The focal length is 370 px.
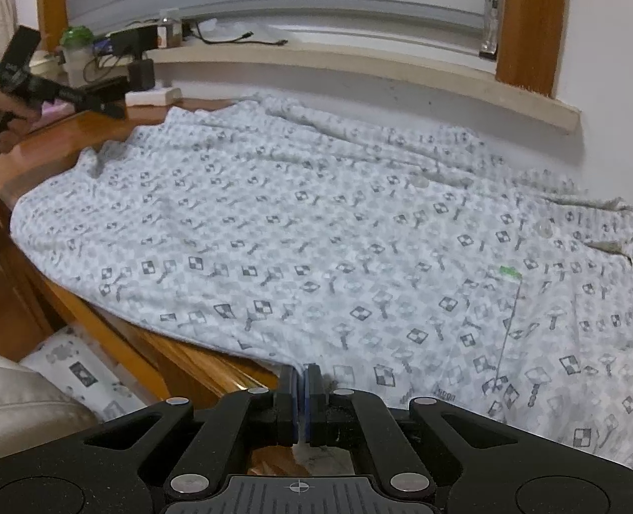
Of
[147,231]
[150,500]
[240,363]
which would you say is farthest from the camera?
[147,231]

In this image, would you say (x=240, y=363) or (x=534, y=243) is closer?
(x=240, y=363)

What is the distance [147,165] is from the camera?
1.226ft

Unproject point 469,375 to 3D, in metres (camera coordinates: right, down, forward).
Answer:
(0.078, 0.059, 0.172)

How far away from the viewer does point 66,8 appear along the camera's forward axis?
0.860 meters

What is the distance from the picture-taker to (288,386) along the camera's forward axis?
0.356ft

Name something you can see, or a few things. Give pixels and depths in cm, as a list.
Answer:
- white shirt (318, 230): 27.8 cm
- wooden desk (173, 351): 19.8 cm
- patterned cloth (83, 376): 37.8 cm

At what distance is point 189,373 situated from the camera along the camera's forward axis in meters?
0.191

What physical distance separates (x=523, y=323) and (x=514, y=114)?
1.045 ft

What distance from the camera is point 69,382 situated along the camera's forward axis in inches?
14.42

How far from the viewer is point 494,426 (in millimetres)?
74

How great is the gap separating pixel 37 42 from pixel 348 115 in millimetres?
453

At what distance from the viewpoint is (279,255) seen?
0.827 feet

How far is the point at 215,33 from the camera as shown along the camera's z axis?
2.074 ft

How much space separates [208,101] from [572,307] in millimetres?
645

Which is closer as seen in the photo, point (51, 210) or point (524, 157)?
point (51, 210)

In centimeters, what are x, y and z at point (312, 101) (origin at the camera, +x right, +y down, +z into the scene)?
(-0.5, -24.5, 55.3)

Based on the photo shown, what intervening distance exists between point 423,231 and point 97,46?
930 mm
